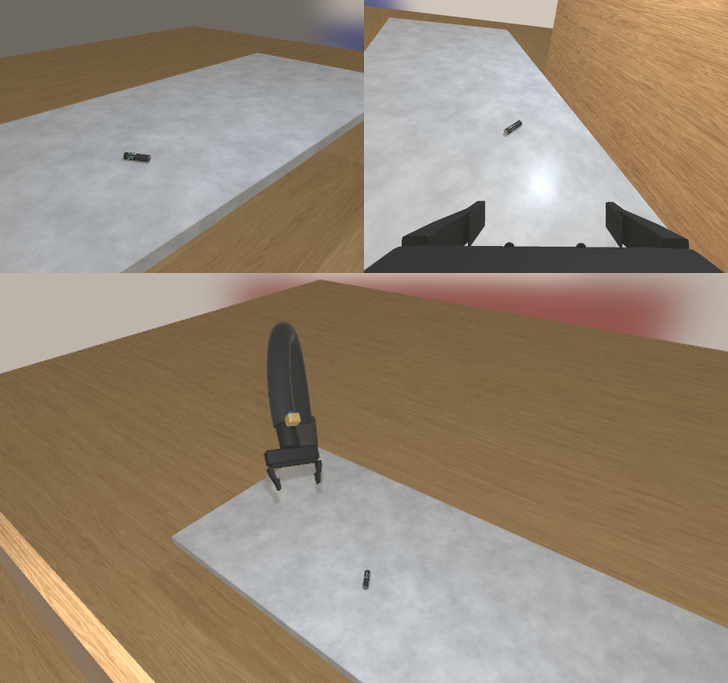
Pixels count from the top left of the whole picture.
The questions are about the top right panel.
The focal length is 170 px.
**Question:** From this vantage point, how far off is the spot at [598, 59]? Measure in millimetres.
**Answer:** 819 millimetres.

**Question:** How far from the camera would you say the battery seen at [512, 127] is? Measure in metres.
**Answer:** 0.401 metres.

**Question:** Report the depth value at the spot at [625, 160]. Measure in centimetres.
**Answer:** 75.9 centimetres.

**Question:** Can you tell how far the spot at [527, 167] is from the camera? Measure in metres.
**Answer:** 0.344 metres.

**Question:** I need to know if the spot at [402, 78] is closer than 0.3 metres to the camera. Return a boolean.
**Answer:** False

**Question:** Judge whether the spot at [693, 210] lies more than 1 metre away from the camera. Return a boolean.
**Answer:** False

